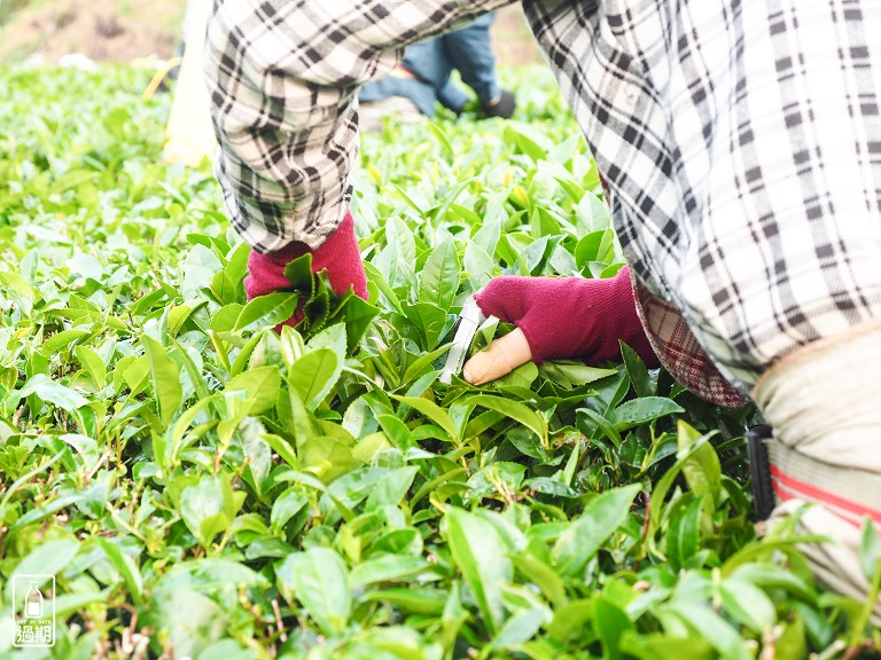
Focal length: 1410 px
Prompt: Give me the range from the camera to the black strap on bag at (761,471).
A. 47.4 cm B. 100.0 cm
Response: B.

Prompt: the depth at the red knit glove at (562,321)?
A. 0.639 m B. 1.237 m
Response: B.

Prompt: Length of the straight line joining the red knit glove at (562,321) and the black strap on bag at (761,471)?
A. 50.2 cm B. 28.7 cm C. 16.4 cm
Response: B.

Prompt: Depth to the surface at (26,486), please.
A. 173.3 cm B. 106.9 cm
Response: B.

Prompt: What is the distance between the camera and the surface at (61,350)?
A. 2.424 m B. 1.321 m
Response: B.

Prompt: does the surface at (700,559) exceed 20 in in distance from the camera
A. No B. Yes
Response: B.

